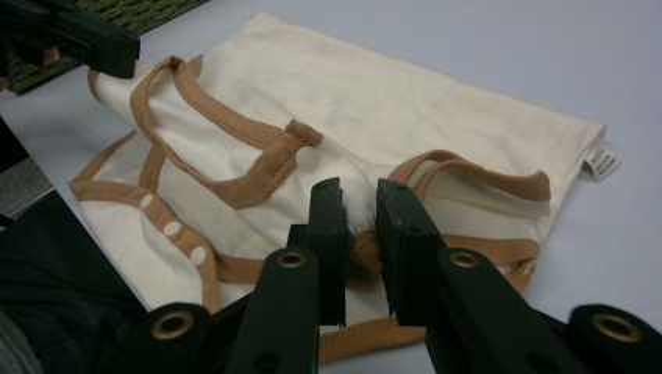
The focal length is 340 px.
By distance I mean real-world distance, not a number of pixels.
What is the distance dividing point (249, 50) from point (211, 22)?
98 mm

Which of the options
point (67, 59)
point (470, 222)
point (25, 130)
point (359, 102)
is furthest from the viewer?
point (67, 59)

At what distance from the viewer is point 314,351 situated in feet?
0.159

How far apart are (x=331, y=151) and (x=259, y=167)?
0.031 metres

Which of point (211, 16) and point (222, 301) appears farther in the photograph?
point (211, 16)

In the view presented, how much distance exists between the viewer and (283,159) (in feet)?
0.423

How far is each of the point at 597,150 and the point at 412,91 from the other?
10.9 cm

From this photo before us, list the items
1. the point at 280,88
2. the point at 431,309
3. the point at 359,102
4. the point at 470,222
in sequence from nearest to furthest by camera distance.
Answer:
the point at 431,309, the point at 470,222, the point at 359,102, the point at 280,88

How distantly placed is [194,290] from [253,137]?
0.247 feet

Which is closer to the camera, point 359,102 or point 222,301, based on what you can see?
point 222,301

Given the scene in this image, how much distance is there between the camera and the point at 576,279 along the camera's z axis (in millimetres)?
136

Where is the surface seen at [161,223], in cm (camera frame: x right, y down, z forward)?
(-9.0, 2.0, 18.0)

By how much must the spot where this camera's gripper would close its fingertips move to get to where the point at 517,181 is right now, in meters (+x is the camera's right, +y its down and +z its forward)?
(0.058, -0.008, 0.008)

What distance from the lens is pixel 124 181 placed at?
219mm

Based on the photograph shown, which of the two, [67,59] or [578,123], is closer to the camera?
[578,123]

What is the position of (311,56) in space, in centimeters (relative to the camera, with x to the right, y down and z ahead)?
(-1.6, -10.7, 28.0)

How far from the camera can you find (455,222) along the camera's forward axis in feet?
0.432

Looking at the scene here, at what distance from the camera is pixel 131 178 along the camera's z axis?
0.220m

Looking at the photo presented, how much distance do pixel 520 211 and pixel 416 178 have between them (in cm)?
4.6

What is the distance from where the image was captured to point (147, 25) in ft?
1.217

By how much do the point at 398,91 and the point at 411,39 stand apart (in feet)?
0.230

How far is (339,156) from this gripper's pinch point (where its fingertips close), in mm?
35

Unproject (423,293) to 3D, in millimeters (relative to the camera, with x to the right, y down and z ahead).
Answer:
(21, 24, 75)

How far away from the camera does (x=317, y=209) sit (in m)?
0.086

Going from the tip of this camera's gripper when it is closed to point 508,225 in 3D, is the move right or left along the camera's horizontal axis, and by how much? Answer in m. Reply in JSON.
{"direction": "right", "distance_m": 0.060}

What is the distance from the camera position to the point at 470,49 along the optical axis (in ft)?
0.826

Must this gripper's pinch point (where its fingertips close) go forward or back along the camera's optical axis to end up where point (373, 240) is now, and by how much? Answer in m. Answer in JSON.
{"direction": "back", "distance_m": 0.020}
